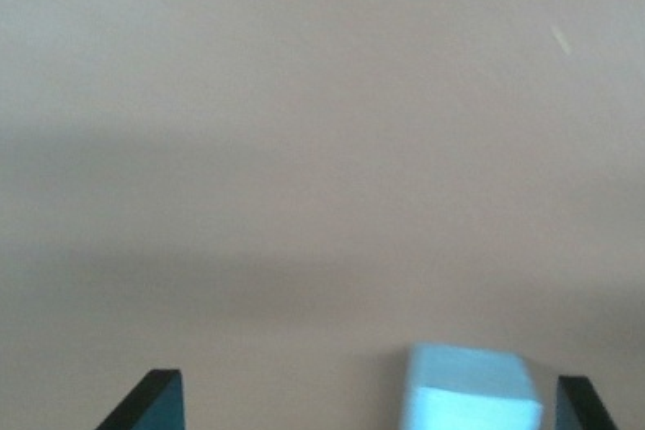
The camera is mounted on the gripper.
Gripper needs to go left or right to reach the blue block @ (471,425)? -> right
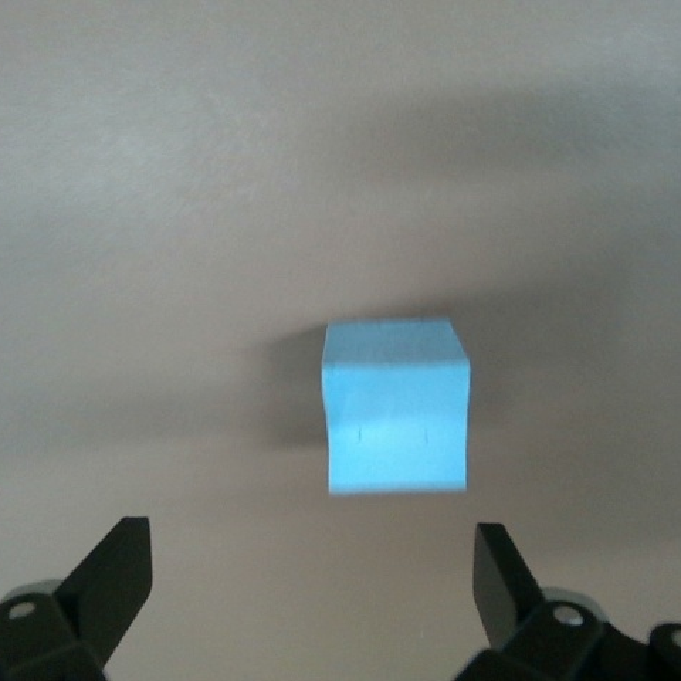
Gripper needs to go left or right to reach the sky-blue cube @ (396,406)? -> right
